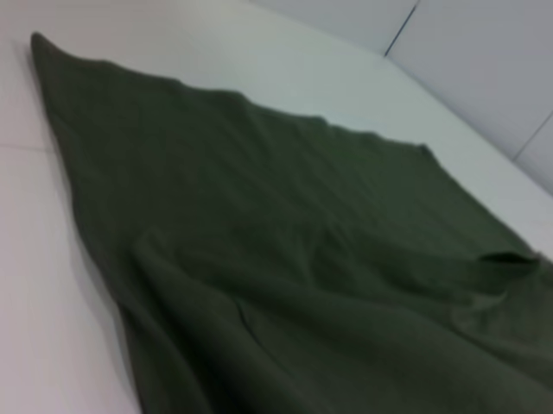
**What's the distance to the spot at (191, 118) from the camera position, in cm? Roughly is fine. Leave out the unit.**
47

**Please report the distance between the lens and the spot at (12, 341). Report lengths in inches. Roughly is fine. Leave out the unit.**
9

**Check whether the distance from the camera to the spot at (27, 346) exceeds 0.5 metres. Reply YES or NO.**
NO.

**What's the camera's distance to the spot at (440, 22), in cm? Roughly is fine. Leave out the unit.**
110

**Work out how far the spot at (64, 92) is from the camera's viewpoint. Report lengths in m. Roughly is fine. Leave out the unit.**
0.40

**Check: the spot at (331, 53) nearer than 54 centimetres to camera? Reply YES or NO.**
NO.

